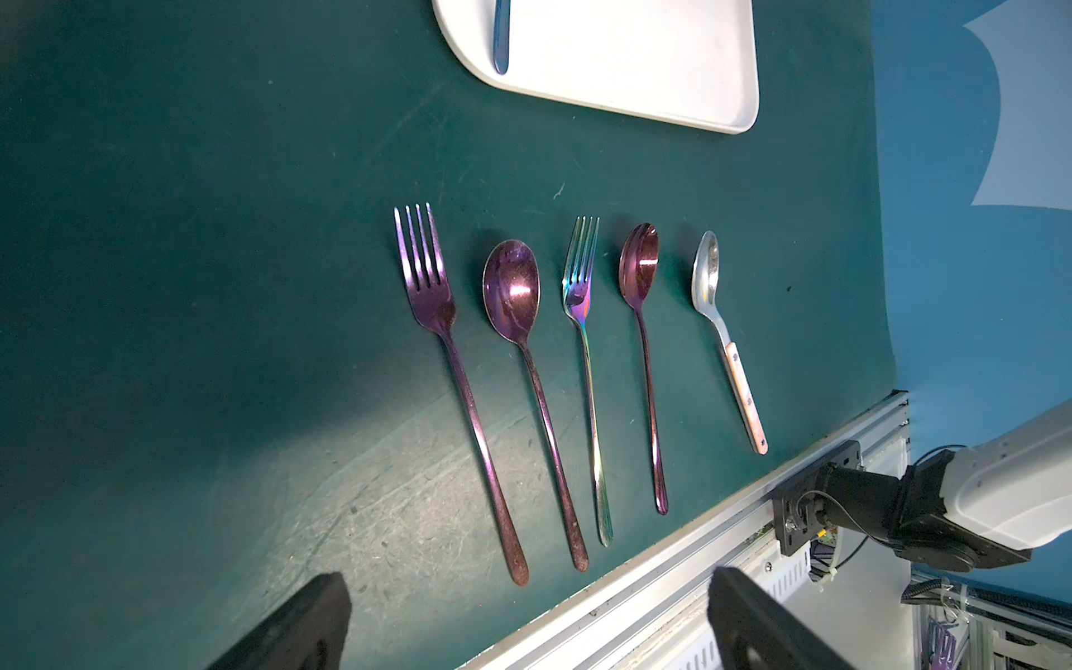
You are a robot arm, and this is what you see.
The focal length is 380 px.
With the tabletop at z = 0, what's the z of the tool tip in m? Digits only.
0.123
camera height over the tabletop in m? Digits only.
0.203
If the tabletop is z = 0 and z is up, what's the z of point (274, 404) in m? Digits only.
0.000
